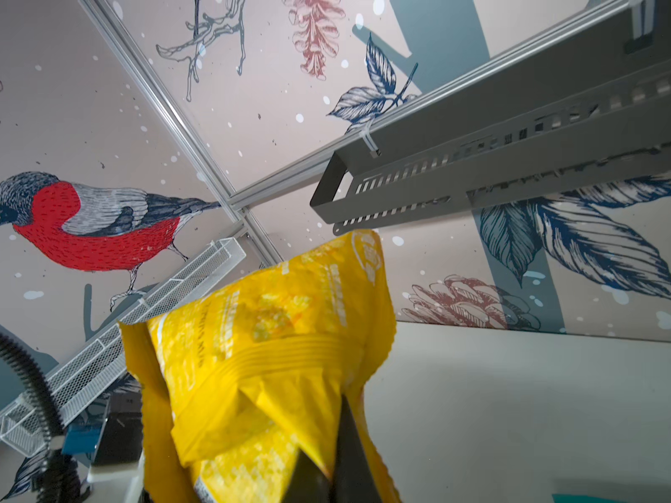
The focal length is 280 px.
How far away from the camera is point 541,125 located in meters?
0.297

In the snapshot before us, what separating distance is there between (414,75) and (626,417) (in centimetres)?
49.9

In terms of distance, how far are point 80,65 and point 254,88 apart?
0.371 metres

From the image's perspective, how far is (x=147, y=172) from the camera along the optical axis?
0.635 metres

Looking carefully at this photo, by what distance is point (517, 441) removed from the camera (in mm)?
402

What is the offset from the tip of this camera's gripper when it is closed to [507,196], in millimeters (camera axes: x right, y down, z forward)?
(166, -98, 175)

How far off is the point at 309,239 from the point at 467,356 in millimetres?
425

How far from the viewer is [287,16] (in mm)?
433

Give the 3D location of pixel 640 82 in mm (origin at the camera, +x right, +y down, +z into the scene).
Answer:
(270, -140, 251)

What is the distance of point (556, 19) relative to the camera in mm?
293

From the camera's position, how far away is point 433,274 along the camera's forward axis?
584 mm

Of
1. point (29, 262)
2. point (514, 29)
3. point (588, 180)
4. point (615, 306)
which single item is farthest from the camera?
point (29, 262)

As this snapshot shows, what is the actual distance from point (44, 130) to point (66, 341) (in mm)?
375

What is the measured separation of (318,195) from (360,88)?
0.177m

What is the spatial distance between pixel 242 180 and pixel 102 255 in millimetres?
328

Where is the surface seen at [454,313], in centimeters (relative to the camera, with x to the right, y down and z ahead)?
(25.4, 12.4, 61.0)

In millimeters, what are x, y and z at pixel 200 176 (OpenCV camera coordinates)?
(-347, -181, 720)

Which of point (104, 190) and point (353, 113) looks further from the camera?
point (104, 190)

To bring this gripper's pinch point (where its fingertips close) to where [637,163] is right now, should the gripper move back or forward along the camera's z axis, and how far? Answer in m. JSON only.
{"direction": "forward", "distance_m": 0.118}

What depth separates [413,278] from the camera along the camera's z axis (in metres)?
0.618

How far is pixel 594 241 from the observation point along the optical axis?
0.400m

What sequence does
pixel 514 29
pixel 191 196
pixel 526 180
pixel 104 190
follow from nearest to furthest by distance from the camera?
pixel 526 180, pixel 514 29, pixel 104 190, pixel 191 196

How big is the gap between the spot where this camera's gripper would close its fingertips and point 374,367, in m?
0.020

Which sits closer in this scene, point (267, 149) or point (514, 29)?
point (514, 29)

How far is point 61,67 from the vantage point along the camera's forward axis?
1.778 feet

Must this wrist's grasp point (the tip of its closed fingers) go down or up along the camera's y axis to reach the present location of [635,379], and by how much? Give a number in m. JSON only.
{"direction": "down", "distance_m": 0.112}
